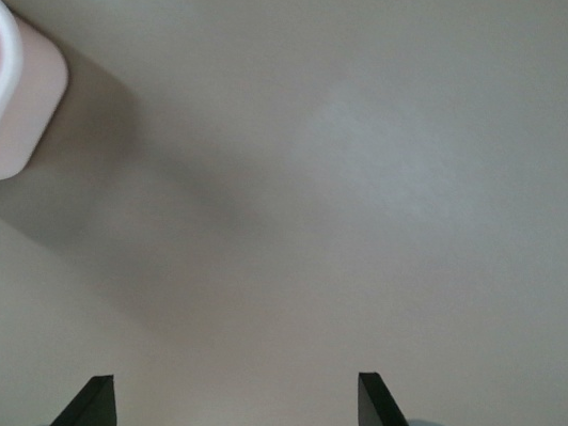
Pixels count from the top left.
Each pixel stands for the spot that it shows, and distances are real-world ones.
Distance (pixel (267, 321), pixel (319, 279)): 3.7 inches
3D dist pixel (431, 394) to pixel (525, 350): 5.2 inches
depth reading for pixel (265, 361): 22.2 inches
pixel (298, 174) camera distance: 20.6 inches
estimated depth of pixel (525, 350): 21.2 inches
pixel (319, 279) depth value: 21.3 inches
